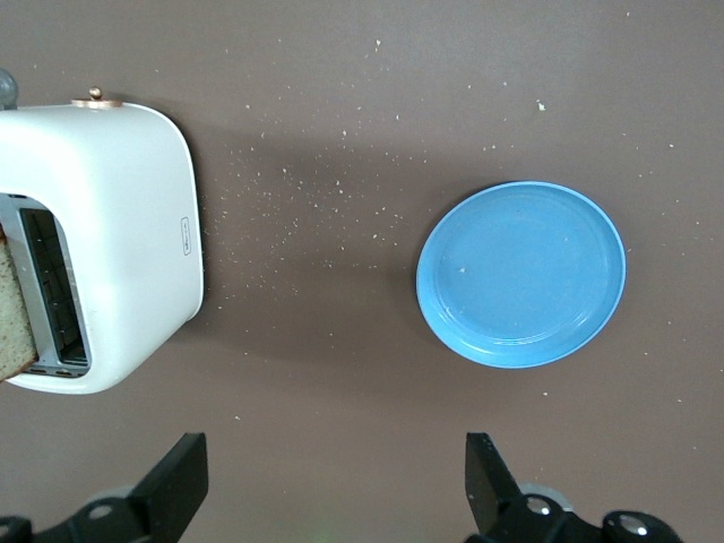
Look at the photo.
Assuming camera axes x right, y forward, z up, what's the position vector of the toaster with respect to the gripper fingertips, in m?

(-0.177, 0.141, 0.110)

